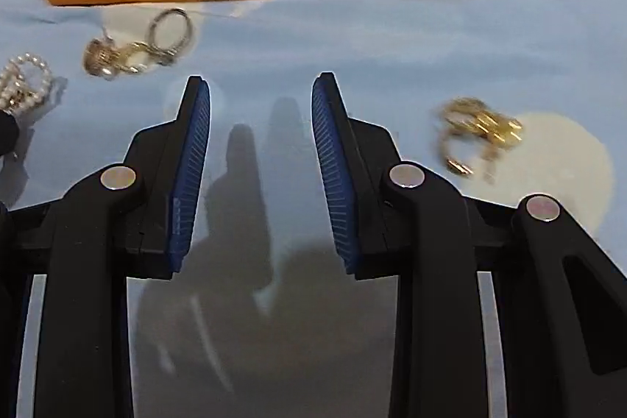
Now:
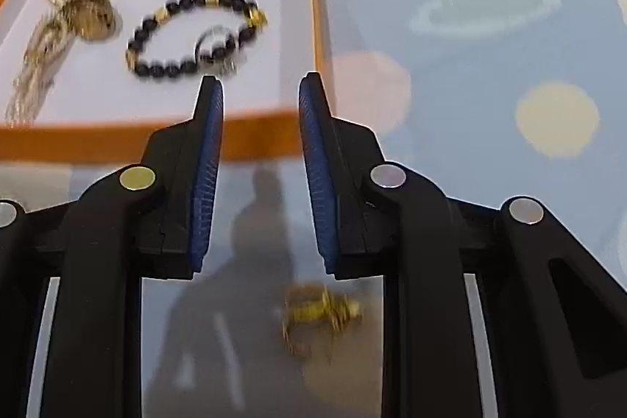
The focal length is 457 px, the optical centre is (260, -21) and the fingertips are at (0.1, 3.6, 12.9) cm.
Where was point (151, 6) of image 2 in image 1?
out of view
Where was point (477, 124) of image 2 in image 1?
out of view
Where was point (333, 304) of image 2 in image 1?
[490, 121]
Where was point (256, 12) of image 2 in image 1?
out of view
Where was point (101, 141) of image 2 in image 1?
out of view
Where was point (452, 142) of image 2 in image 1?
out of view
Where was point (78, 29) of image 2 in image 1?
out of view
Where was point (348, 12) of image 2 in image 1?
out of view
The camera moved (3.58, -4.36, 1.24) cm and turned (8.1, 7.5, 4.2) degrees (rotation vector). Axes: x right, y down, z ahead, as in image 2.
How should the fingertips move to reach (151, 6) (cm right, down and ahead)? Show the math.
In image 1: out of view, so can't triangulate
Depth ≈ 25.6 cm
Right of the camera = (x - centre x) · depth / focal length = (151 - 260) · 25.6 / 457 = -6.1 cm
Down from the camera = (y - centre y) · depth / focal length = (6 - (-21)) · 25.6 / 457 = 1.5 cm
Offset = (right, down, depth) - fingertips = (-6.1, 1.5, 25.6) - (0.1, 3.6, 12.9) = (-6.2, -2.1, 12.7) cm
Would the fingertips close on that exact spot? no
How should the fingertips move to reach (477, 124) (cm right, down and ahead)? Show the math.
In image 1: out of view, so can't triangulate
Depth ≈ 15.1 cm
Right of the camera ≈ 8.1 cm
Down from the camera ≈ 5.4 cm
Offset = (right, down, depth) - fingertips = (8.1, 5.4, 15.1) - (0.1, 3.6, 12.9) = (8.0, 1.8, 2.2) cm
Would the fingertips close on that exact spot? no
